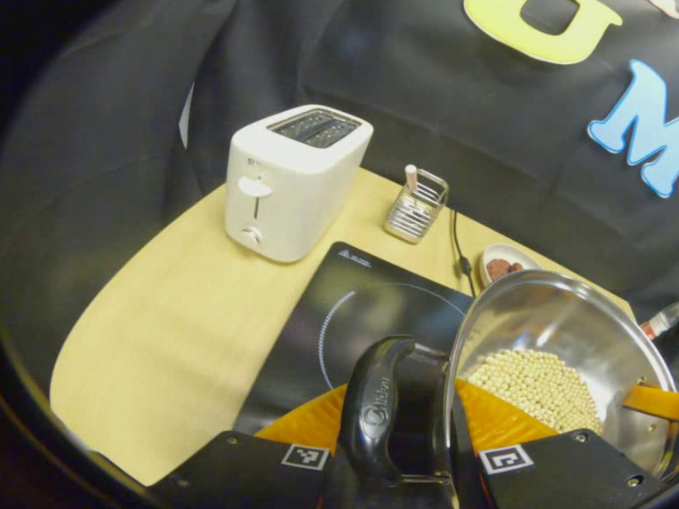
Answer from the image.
[request] Depth to the white toaster at (290, 181), please.
[reply] 11.7 inches.
[request] Compare pixel (260, 158) with pixel (521, 234): which one is closer to the camera?
[reply] Pixel (260, 158).
[request] Distance of the black induction cooktop at (356, 310) from the lens?
[reply] 12.3 inches.
[request] Judge whether pixel (512, 358) lies more than 4.4 inches away from the camera. Write 1 for yes and 0 for no.
[reply] 1
[request] What depth would a depth sensor at the camera report for the steel pot at (552, 323)?
[reply] 8.3 inches.
